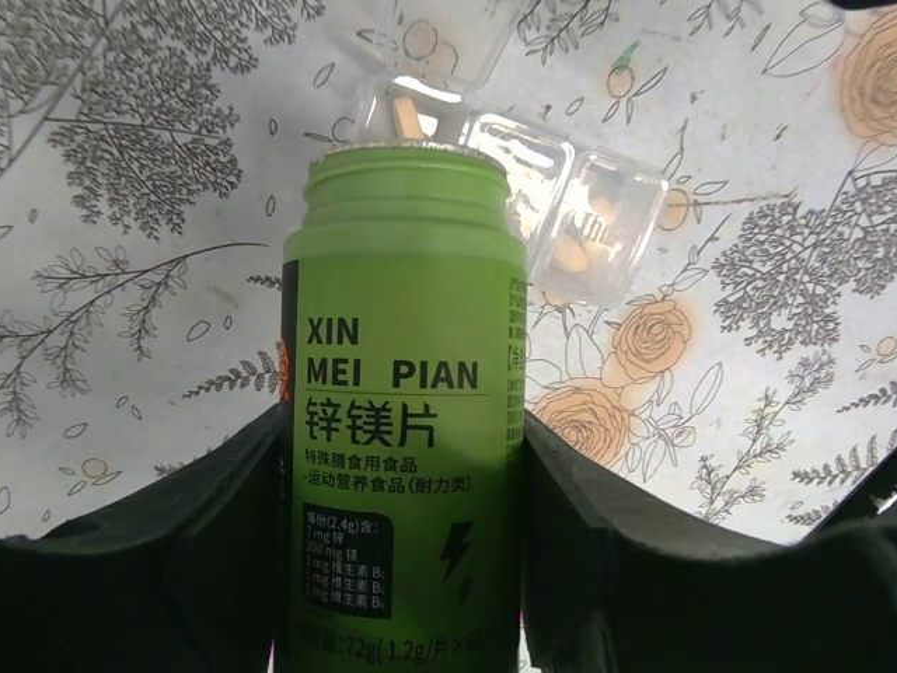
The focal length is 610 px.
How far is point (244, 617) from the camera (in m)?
0.101
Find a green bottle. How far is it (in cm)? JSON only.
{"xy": [404, 258], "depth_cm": 9.9}
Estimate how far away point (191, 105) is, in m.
0.160
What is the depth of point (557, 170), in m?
0.178
